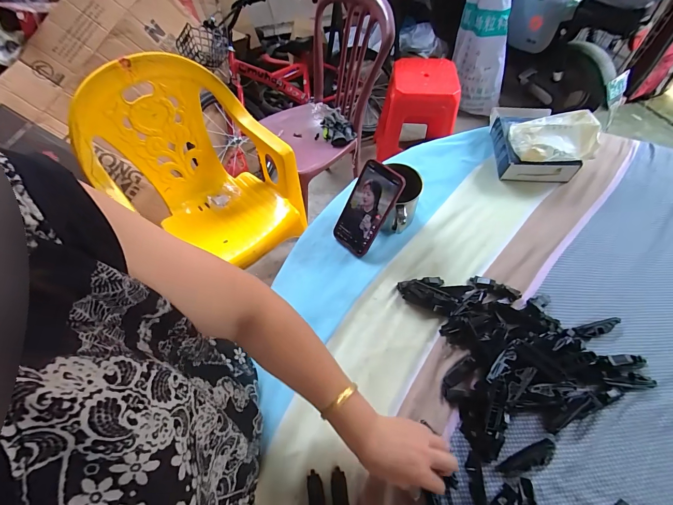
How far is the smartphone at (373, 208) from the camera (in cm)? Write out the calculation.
Edge pixels: (389, 167), (344, 247)
True span across the line of sight ≈ 15.7 cm
Span in the image = √((389 − 344)² + (247 − 167)²) = 92 px
Focal length ≈ 330 px
Distance from the camera = focal length × true span ÷ span in the image = 330 × 15.7 ÷ 92 = 56.3 cm
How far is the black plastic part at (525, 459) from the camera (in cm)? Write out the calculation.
Edge pixels: (496, 470), (555, 446)
True span across the line of sight ≈ 8.3 cm
Span in the image = √((555 − 496)² + (470 − 446)²) = 64 px
Distance from the camera = focal length × true span ÷ span in the image = 330 × 8.3 ÷ 64 = 42.8 cm
